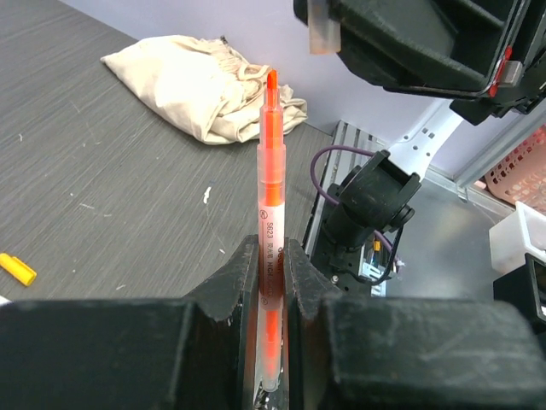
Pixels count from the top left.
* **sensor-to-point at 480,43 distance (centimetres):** 12.9
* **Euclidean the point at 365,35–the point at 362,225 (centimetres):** 35.2
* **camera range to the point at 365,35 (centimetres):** 10.7
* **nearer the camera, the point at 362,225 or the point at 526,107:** point at 526,107
